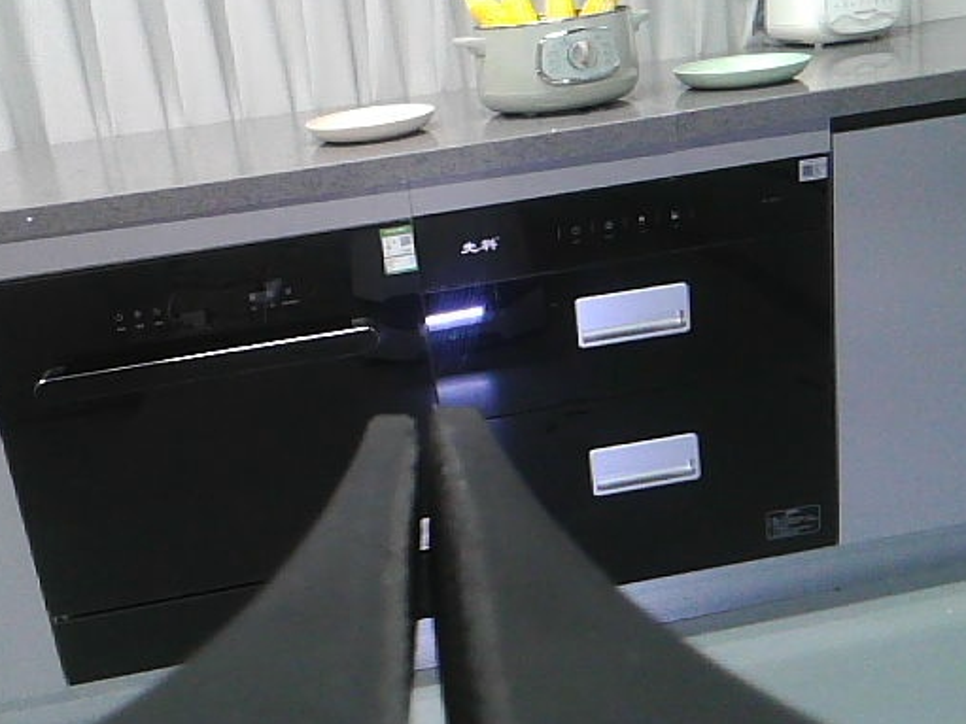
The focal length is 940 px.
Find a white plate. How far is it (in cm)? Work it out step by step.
Location: (369, 120)
Edges: (307, 131), (431, 117)
Size in the image = √((431 - 307)² + (131 - 117)²) = 125 px
True size ≈ 18.1 cm
Distance = focal length × true size / size in the image = 940 × 18.1 / 125 = 136.1 cm
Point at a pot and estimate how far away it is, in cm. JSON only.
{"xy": [564, 59], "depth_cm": 132.1}
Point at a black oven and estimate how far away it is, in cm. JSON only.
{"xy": [197, 450], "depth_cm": 131.0}
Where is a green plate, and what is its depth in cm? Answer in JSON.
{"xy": [741, 72], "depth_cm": 135.9}
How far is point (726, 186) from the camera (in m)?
1.31
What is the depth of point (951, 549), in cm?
150.8
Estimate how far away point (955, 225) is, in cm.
136.4
